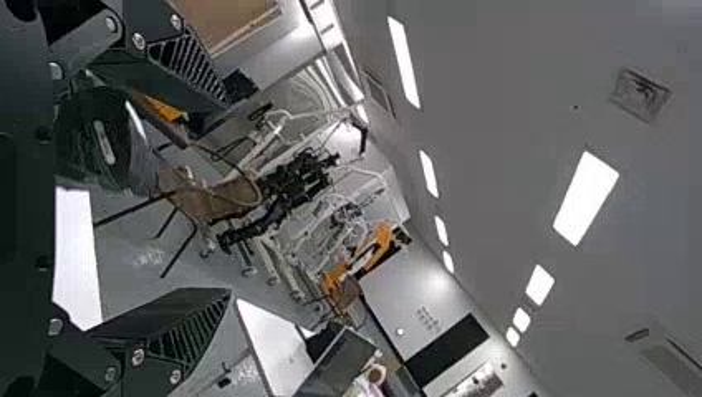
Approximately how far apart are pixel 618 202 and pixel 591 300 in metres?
1.694

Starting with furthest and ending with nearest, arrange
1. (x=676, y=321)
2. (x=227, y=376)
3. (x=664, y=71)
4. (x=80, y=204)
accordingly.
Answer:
(x=676, y=321), (x=664, y=71), (x=227, y=376), (x=80, y=204)

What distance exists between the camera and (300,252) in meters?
5.451

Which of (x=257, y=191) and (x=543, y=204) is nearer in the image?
(x=257, y=191)

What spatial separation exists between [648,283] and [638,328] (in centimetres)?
79.4

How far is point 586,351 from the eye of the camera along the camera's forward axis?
466.8cm

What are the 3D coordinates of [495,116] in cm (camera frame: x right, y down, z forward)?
(127.4, -73.6, 328.2)

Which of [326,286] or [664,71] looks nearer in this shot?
[664,71]

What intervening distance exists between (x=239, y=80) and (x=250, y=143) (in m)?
1.816

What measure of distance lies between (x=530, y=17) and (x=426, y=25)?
1.327 m

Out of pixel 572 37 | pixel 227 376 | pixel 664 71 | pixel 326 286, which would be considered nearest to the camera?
pixel 227 376

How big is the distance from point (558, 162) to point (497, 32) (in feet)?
3.747

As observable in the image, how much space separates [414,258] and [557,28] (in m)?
6.234

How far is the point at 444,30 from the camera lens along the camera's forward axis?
124.88 inches

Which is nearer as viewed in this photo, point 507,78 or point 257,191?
point 257,191

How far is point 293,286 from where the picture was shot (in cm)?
440.8

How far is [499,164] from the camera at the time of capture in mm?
3779

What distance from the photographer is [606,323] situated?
3.763 metres

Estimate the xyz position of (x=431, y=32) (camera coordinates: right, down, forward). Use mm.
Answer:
(706, -1562, 3391)

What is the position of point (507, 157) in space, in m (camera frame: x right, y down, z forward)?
(1.490, -0.385, 3.545)

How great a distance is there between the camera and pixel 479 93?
129.83 inches

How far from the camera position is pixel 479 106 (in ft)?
11.288

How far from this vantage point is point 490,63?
2.896 meters
